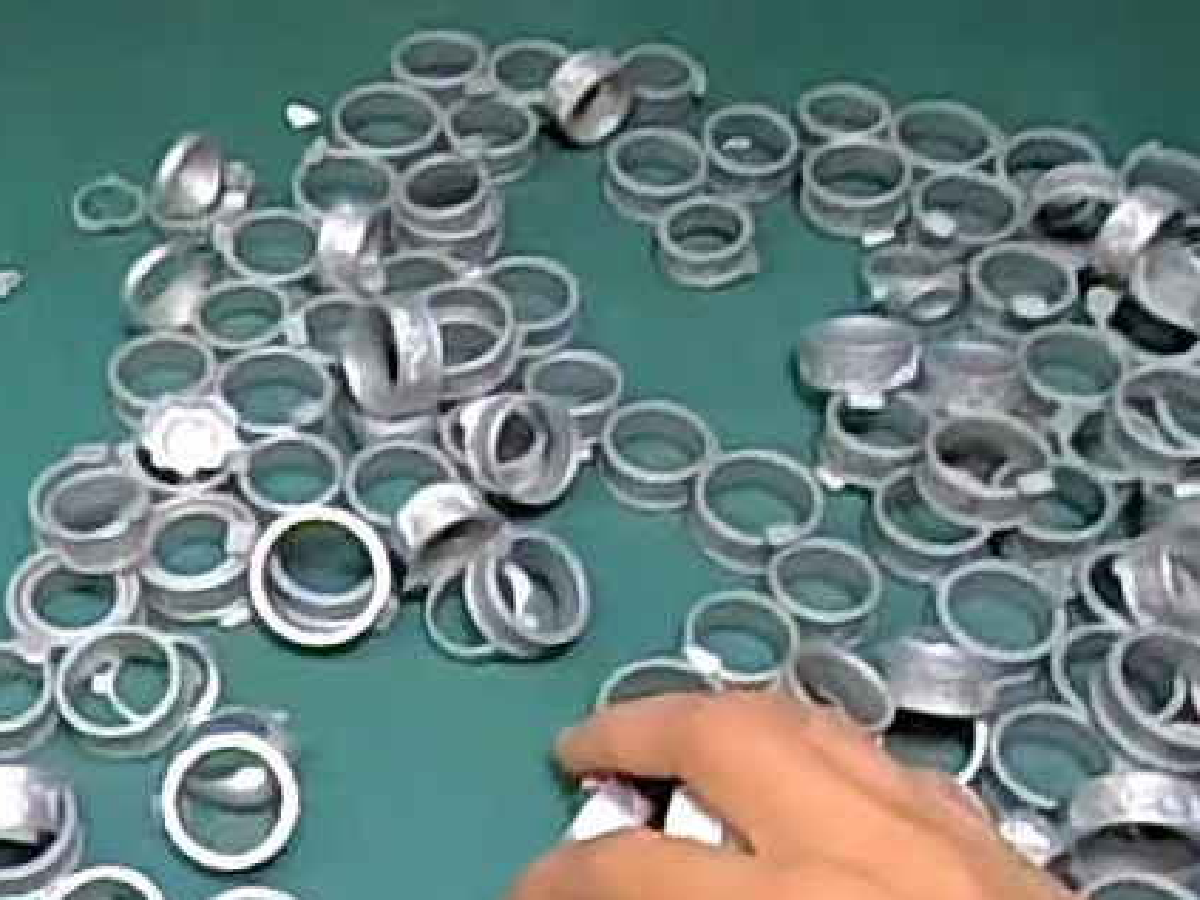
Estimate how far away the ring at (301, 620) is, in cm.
39.8
